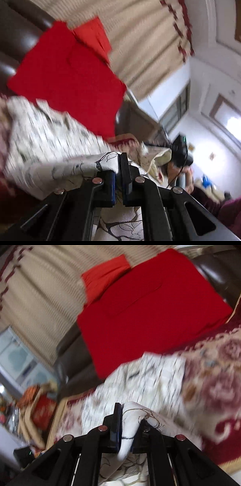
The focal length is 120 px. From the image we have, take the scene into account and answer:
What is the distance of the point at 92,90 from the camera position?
0.817m

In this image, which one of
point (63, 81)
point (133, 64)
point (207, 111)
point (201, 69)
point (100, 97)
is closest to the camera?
point (63, 81)

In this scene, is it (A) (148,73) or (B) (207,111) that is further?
(B) (207,111)

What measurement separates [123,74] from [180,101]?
2.636 m

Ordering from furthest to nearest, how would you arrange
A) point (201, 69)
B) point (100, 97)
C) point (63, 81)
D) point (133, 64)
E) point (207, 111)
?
1. point (207, 111)
2. point (201, 69)
3. point (133, 64)
4. point (100, 97)
5. point (63, 81)

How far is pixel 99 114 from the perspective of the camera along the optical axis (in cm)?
89.3

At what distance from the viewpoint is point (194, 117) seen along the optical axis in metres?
4.307

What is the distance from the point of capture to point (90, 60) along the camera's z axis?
2.522 ft

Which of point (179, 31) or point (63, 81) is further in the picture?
point (179, 31)

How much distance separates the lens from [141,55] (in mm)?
1251

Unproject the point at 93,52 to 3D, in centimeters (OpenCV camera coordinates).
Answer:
(-19.0, -49.2, 77.6)

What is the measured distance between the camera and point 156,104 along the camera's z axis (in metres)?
2.436

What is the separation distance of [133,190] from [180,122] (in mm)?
4982

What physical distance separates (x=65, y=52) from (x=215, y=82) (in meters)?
3.299

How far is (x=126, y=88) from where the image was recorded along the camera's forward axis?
1.124m

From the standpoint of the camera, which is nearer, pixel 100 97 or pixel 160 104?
pixel 100 97

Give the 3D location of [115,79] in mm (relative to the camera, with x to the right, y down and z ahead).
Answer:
(-40, -342, 999)

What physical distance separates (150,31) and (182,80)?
189.5cm

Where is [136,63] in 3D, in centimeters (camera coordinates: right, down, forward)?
(18.0, -64.8, 127.7)

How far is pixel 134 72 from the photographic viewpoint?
52.48 inches

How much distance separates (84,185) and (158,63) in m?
1.714

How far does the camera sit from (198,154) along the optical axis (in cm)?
392.4

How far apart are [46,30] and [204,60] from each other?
295.8cm
